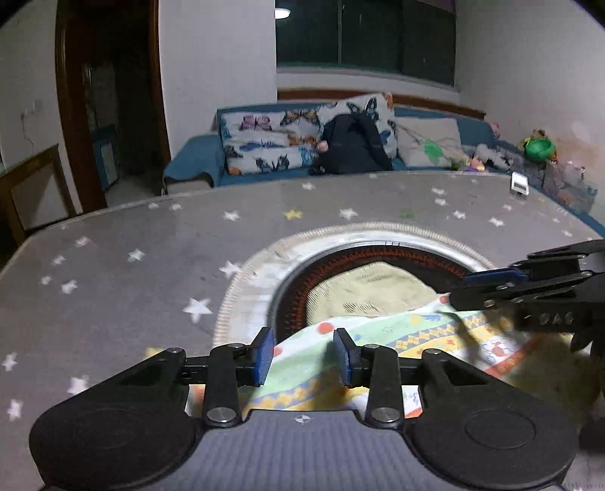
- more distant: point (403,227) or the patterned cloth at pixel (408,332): point (403,227)
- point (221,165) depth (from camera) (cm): 139.9
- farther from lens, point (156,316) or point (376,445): point (156,316)
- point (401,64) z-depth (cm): 230.6
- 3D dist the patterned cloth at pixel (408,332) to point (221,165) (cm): 144.6
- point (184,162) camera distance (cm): 106.0
